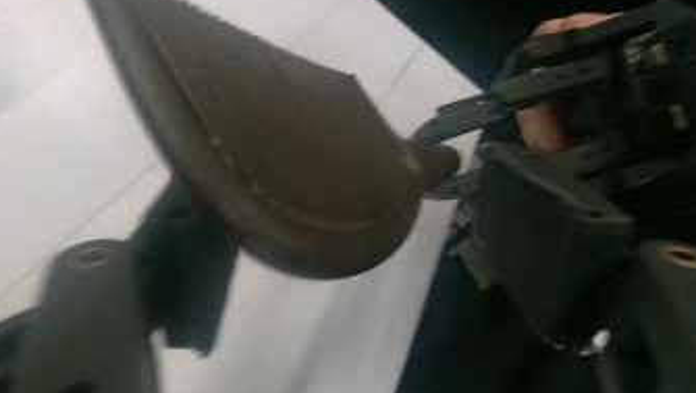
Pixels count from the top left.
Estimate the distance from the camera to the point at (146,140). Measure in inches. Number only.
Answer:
10.6
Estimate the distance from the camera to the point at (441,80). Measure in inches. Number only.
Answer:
20.2
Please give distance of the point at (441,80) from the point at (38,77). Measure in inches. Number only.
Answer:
15.3
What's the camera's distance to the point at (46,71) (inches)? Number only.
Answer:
10.1
